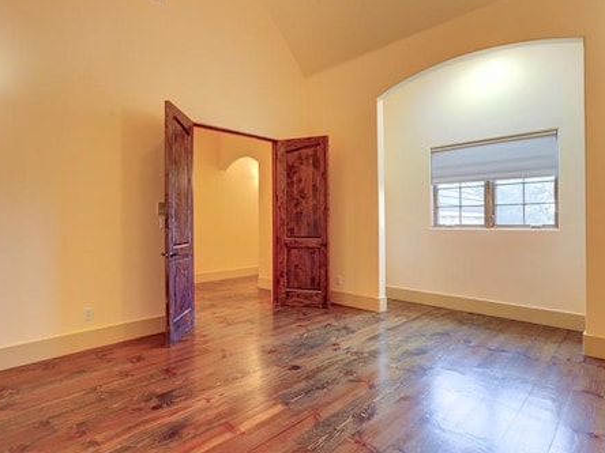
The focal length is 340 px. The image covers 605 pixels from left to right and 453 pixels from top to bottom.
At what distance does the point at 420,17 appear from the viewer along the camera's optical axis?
3.93 metres

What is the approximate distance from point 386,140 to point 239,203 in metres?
3.43

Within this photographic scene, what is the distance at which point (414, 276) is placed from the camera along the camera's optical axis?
5262 millimetres

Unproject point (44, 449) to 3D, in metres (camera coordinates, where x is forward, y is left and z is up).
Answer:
(1.68, 1.37, -1.18)

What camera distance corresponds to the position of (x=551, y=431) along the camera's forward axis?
2.07m

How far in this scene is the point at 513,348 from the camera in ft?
11.1

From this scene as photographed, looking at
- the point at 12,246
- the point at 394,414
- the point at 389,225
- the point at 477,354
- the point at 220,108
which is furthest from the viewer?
the point at 389,225

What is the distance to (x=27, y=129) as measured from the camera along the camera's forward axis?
265 centimetres

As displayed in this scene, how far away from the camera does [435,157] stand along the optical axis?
508cm

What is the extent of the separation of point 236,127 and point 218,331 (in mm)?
2543

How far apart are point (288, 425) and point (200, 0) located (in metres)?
4.43

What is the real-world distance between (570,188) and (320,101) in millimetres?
3203

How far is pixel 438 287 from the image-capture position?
5.04 metres

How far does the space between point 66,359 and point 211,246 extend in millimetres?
4159

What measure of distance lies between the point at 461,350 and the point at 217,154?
18.3 ft

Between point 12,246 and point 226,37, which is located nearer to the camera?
point 12,246

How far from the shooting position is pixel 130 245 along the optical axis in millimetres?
3312

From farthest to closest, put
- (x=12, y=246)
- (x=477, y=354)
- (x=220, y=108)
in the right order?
(x=220, y=108) > (x=477, y=354) > (x=12, y=246)

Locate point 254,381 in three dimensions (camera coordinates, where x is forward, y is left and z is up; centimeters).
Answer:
(252, 37, -115)

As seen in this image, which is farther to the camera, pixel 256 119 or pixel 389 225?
pixel 389 225

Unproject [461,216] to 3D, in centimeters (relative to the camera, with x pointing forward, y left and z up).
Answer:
(494, -215, 14)

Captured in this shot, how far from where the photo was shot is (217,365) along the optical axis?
9.12 feet
